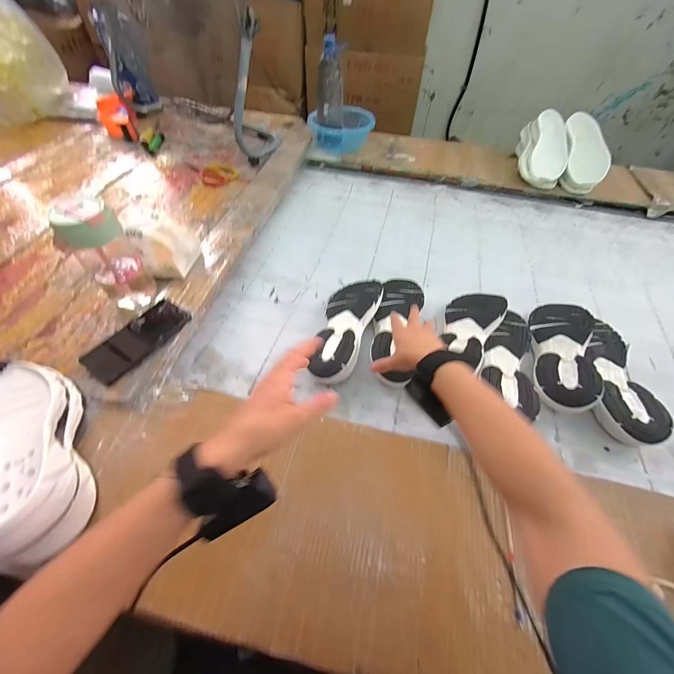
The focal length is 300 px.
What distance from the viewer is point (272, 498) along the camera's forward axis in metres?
0.281

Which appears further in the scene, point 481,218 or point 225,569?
point 481,218

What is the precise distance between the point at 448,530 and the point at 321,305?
0.447 metres

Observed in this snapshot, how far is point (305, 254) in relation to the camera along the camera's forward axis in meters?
0.740

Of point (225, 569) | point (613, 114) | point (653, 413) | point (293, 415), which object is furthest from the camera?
point (613, 114)

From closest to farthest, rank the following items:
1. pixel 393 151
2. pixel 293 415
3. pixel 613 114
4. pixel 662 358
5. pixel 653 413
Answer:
pixel 293 415
pixel 653 413
pixel 662 358
pixel 393 151
pixel 613 114

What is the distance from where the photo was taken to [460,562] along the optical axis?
0.365 metres

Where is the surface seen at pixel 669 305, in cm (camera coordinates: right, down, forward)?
(74.0, -7.1, 66.6)

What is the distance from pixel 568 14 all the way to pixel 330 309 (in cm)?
205.7

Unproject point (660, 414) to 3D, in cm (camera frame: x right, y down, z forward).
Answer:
(50.9, 12.1, 47.0)

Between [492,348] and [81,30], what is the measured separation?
2750 millimetres

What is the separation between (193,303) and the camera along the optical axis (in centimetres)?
57.2

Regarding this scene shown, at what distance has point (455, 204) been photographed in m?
0.885

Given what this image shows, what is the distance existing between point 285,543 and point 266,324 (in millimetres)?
384

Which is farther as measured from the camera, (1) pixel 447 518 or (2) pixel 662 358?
(2) pixel 662 358

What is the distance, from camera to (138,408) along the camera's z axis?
458mm

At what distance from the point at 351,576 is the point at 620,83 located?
250.3 cm

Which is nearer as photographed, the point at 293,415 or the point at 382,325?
the point at 293,415

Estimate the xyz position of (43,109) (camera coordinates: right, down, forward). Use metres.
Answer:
(-1.018, -0.789, 1.036)

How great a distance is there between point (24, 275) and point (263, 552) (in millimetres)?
714

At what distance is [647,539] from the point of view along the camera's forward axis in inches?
15.17

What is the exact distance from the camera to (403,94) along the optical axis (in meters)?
1.642

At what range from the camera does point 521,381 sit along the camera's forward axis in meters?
0.500
